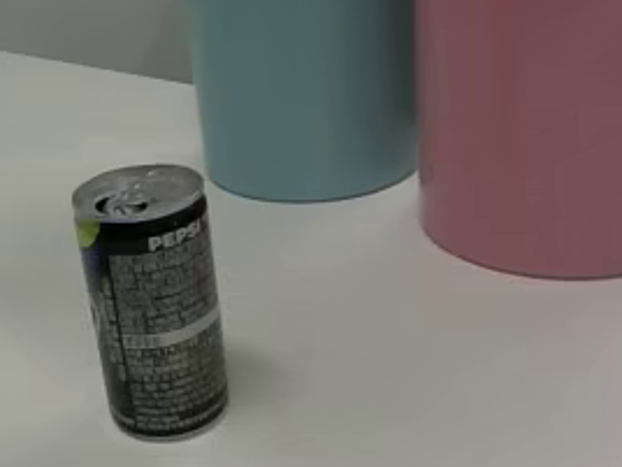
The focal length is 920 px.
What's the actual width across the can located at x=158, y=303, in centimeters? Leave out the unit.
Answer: 5.1
